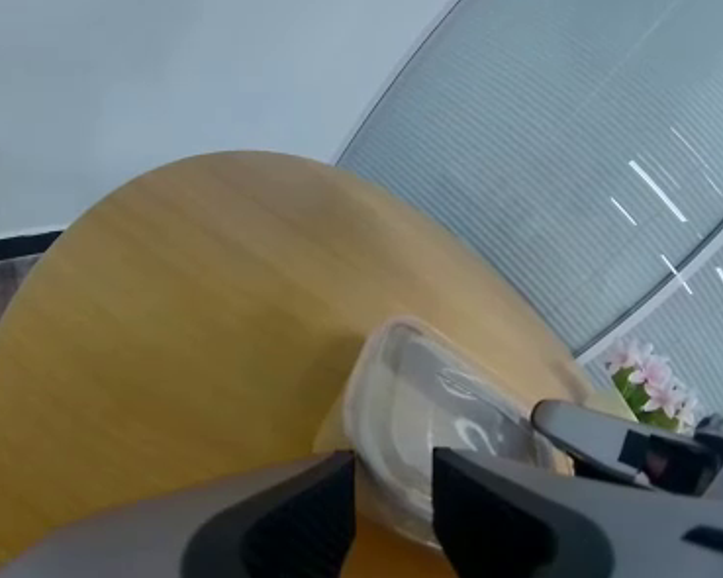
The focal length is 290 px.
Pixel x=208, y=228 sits nine inches from the camera.
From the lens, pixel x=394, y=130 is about thirty-five inches away.
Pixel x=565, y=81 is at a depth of twenty-four inches.
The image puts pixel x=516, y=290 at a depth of thirty inches.
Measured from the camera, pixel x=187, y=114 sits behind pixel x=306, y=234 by eighteen inches.
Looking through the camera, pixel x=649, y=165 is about twenty-one inches away.
